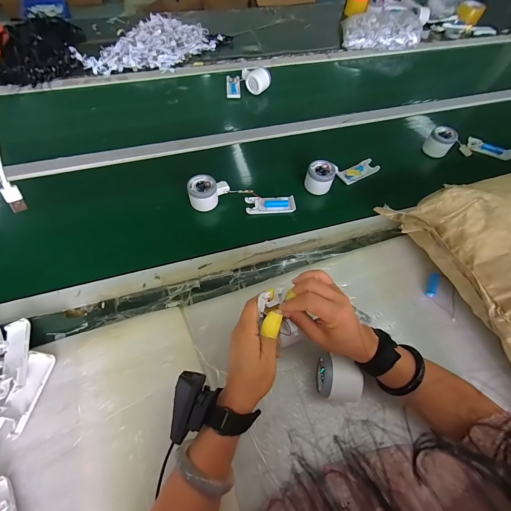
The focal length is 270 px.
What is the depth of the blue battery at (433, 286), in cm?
48.8
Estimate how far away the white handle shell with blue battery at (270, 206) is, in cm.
58.1
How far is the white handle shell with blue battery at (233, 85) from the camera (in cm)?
81.1
